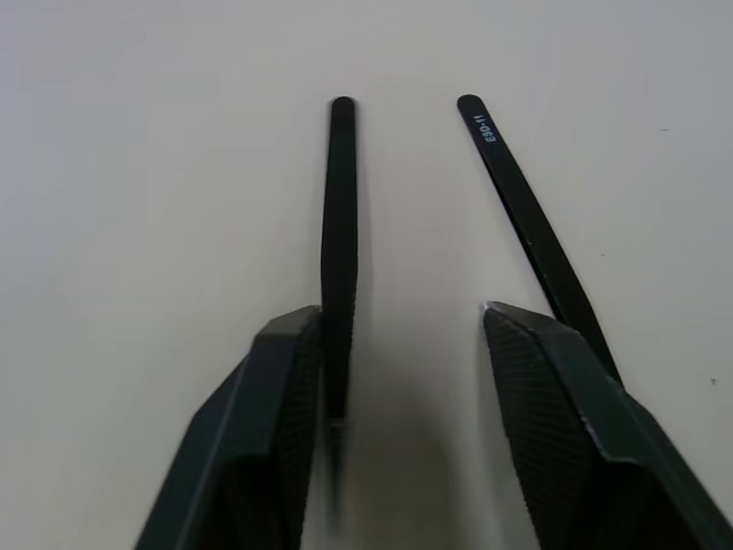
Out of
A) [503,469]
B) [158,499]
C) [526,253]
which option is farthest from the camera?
[526,253]

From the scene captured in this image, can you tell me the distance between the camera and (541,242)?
109 mm

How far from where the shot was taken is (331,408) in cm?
9.0

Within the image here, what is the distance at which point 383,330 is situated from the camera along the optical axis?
10.0cm

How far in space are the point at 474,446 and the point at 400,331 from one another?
0.028m

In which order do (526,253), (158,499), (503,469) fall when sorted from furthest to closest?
1. (526,253)
2. (503,469)
3. (158,499)

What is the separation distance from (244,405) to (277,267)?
0.049m

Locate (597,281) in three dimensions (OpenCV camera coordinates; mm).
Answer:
(54, 2, 104)

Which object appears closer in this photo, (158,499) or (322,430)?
(158,499)

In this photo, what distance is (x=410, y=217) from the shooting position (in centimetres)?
11.5

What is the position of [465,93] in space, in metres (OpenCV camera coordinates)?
(0.030, -0.054, 0.136)

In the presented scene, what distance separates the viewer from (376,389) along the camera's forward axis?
93 mm

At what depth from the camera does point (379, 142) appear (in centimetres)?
12.7

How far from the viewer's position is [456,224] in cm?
11.4

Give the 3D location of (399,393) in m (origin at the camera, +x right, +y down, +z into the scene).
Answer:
(0.007, 0.025, 0.093)

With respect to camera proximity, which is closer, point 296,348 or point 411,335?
point 296,348

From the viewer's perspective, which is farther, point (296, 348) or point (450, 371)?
point (450, 371)

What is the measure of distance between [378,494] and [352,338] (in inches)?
1.23

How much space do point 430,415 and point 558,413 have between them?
0.031 meters

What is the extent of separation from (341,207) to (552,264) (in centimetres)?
5.2

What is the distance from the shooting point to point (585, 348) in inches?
2.64

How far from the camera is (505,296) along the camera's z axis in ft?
0.341

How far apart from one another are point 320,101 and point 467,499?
0.111 m
